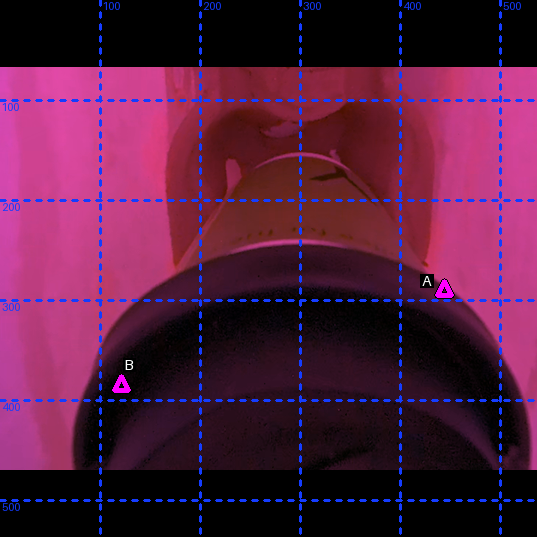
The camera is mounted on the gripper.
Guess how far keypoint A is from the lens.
approximately 0.08 m
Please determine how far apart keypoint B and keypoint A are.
approximately 0.05 m
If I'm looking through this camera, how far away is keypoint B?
approximately 0.08 m
